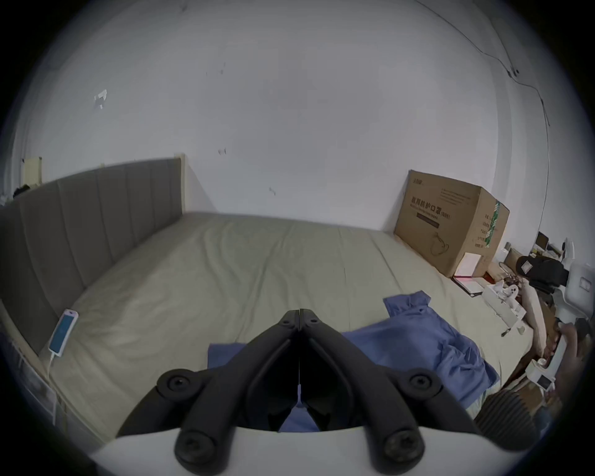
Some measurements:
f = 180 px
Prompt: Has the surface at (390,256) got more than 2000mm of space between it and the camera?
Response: No.

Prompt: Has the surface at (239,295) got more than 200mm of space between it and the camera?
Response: Yes.

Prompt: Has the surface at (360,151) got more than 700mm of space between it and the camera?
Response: Yes.

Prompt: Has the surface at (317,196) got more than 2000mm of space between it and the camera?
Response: No.

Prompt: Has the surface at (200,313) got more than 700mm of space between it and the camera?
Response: No.

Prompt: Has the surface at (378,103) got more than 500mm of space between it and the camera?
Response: Yes.

